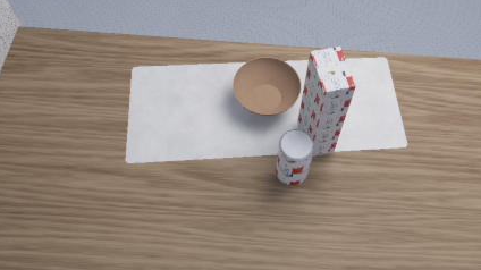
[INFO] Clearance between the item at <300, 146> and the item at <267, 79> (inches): 2.9
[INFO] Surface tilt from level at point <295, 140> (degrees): 0
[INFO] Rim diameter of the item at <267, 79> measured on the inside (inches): 5.6
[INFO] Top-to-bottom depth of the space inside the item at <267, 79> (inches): 2.0
